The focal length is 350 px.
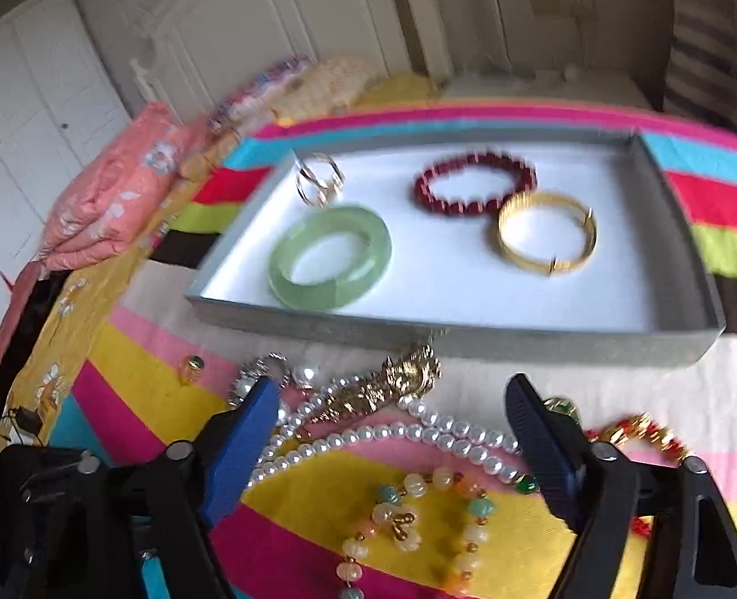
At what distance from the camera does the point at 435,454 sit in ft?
0.435

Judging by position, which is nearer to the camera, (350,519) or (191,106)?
(350,519)

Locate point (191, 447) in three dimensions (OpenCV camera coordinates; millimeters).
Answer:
(-46, 38, 75)

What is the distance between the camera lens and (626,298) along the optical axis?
139 mm

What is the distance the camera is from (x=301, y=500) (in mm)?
136

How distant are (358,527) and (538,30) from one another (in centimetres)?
107.0

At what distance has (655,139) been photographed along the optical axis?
8.07 inches

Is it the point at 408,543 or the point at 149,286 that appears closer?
the point at 408,543

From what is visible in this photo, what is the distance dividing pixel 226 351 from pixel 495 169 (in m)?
0.224

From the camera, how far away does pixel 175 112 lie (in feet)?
4.561

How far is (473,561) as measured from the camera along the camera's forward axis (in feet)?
0.317

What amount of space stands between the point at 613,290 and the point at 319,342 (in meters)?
0.158

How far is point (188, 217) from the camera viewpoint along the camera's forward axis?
0.357 metres

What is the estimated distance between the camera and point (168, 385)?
0.677ft

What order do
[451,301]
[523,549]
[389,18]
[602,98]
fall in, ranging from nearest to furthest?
[523,549]
[451,301]
[602,98]
[389,18]

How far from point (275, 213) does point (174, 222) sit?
6.96 inches

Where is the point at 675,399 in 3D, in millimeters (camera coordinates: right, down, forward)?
(133, 45, 103)

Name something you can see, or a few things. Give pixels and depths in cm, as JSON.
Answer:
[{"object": "tray", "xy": [559, 340], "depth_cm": 12.5}, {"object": "gold brooch", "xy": [384, 396], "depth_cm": 14.5}]
